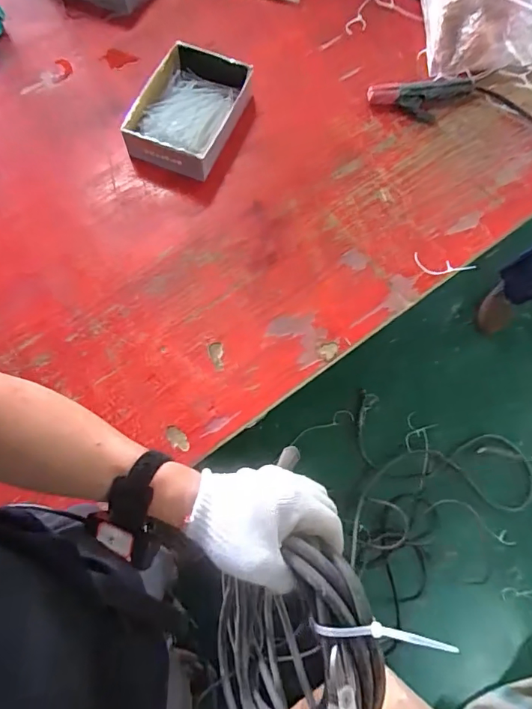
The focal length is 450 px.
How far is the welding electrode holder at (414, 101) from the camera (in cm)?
89.8
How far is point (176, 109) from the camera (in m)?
0.850
